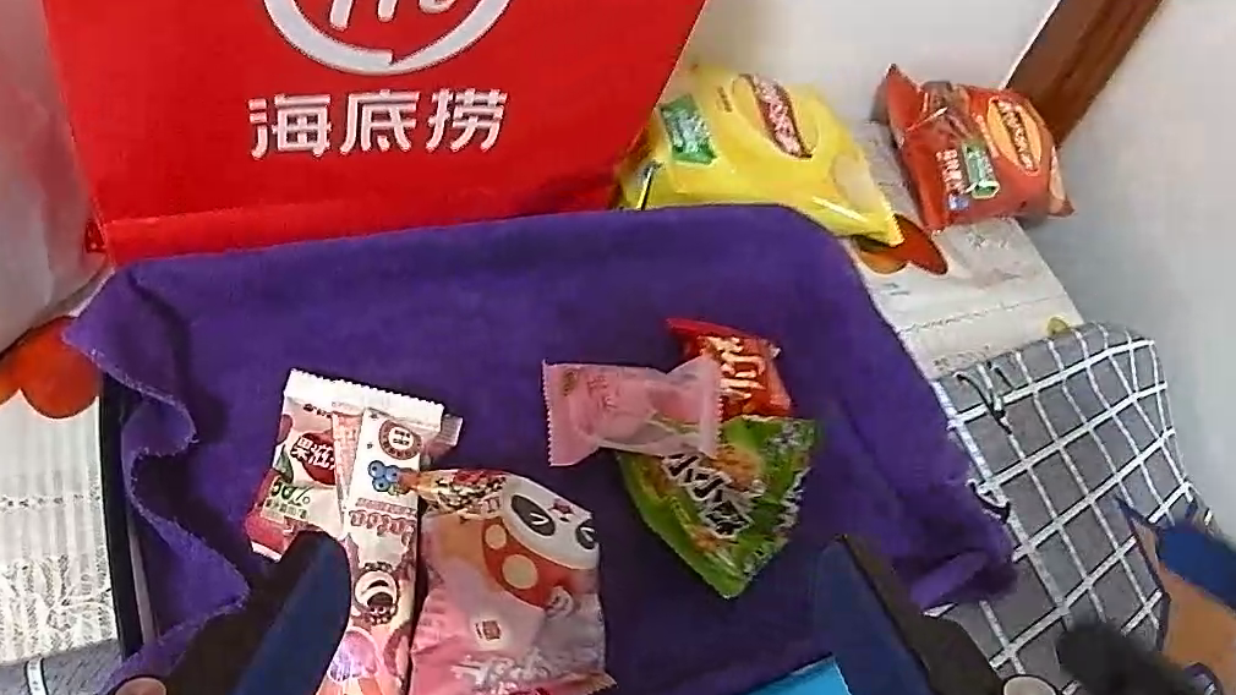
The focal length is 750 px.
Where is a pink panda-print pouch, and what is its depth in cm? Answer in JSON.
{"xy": [518, 597], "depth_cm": 21.2}
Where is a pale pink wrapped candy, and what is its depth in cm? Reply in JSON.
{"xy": [627, 409], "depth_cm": 28.6}
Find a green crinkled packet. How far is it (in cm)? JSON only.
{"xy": [726, 498], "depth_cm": 27.5}
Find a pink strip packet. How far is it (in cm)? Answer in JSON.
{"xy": [371, 584], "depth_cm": 21.5}
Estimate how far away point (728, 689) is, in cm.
22.4
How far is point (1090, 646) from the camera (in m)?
0.141
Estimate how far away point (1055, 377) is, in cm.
41.3
